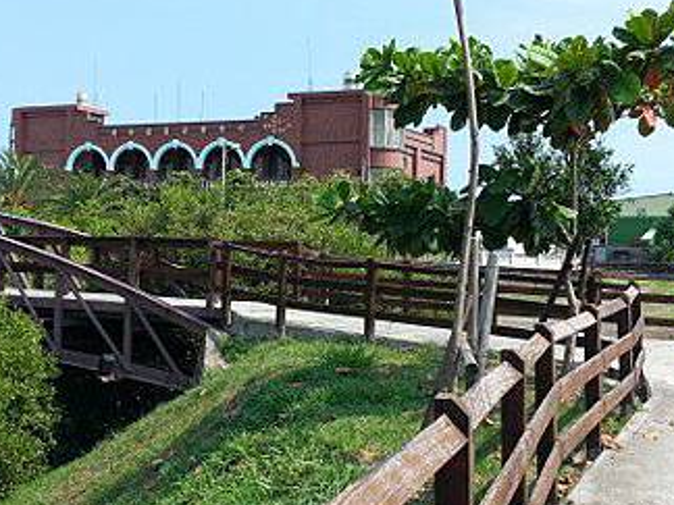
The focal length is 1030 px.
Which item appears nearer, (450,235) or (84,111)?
(450,235)

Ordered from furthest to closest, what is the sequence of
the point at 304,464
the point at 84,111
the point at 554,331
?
the point at 84,111 → the point at 304,464 → the point at 554,331

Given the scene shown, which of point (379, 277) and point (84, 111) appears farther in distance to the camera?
point (84, 111)

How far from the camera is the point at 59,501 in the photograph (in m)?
12.1

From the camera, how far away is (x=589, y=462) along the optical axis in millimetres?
7193

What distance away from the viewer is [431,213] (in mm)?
9114

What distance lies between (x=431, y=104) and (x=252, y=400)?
3785 millimetres

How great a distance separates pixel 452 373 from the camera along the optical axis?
288 inches

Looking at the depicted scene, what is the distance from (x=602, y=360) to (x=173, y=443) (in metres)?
6.09

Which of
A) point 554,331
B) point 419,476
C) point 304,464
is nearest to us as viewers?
point 419,476

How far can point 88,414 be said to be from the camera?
20190 millimetres

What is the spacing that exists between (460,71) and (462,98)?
9.1 inches

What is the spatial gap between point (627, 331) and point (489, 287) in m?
1.57

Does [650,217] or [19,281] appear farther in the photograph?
[650,217]

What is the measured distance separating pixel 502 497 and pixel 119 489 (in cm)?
783

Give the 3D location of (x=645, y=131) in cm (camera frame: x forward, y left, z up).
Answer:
(863, -257, 101)

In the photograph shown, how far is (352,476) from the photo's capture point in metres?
7.53

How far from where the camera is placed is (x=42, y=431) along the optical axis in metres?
15.9

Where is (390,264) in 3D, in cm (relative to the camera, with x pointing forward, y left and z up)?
(1504, -77, -18)

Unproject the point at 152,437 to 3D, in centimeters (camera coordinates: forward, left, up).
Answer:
(1308, 233, -234)

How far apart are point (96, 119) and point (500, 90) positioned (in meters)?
47.0

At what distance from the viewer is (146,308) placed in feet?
58.6

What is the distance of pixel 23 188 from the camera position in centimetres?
3935
